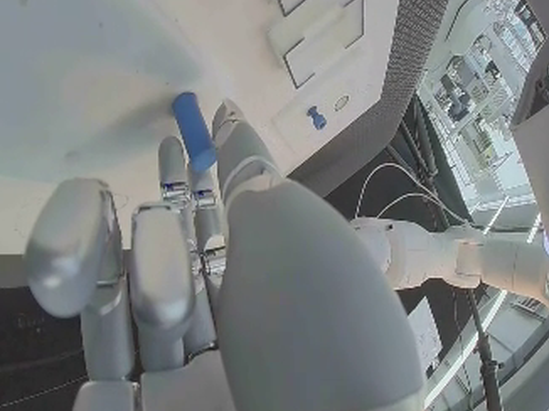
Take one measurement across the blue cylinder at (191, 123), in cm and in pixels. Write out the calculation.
Real size ≈ 4.7 cm
Opposite edges: (182, 93), (206, 168)
Size in the image = sqrt((206 - 182)^2 + (168 - 93)^2) = 79 px
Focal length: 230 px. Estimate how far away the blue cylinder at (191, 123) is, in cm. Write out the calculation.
Distance from the camera = focal length * real size / size in the image = 230 * 4.7 / 79 = 13.7 cm
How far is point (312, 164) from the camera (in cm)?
39.2
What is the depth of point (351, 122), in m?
0.33
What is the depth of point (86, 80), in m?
0.10
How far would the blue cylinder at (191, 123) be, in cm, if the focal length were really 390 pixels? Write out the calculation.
Distance from the camera = focal length * real size / size in the image = 390 * 4.7 / 79 = 23.2 cm
